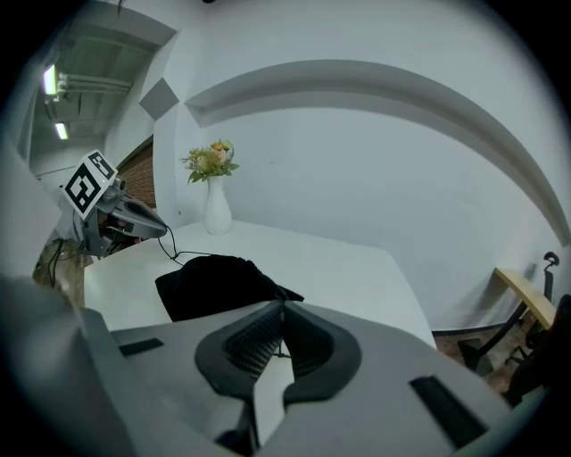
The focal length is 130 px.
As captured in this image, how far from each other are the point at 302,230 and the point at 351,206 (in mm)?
284

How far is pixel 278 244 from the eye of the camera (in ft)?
1.39

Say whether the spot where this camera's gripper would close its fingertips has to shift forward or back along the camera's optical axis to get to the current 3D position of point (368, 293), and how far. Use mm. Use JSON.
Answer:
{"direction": "forward", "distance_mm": 128}

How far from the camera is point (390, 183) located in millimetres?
505

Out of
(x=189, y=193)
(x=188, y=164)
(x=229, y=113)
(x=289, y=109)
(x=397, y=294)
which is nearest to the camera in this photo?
(x=397, y=294)

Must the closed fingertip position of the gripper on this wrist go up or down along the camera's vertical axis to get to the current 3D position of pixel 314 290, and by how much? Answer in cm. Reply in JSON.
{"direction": "down", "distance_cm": 6.0}

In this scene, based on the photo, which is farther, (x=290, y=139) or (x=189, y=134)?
(x=189, y=134)

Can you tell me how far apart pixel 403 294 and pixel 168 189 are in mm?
1237

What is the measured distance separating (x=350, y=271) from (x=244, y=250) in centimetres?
28.6

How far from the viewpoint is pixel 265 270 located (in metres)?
0.30

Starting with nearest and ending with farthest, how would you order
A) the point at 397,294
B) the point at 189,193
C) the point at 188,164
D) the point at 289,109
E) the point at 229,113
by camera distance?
1. the point at 397,294
2. the point at 188,164
3. the point at 289,109
4. the point at 229,113
5. the point at 189,193

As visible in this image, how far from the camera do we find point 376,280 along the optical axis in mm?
268

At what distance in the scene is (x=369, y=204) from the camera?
0.57 m

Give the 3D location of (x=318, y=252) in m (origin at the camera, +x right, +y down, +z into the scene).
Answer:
(0.100, 0.058, 0.391)

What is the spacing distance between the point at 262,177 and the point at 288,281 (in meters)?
0.60

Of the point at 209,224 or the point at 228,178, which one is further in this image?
the point at 228,178

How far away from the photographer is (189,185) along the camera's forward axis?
2.521ft

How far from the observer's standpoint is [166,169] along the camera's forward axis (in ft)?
2.22

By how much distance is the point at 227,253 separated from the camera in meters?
0.35

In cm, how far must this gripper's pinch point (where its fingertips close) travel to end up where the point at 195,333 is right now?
6.9

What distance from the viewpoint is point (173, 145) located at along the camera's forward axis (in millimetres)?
600

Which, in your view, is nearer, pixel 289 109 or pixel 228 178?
pixel 289 109

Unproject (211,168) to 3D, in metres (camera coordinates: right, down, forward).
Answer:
(-0.225, -0.195, 0.355)

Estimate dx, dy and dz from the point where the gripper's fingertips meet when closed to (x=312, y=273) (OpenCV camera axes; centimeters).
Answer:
(6.9, 4.0, 19.0)

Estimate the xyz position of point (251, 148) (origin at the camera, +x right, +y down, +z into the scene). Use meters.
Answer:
(-0.189, -0.465, 0.663)

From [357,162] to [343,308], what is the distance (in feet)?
1.96

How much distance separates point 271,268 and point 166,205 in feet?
3.25
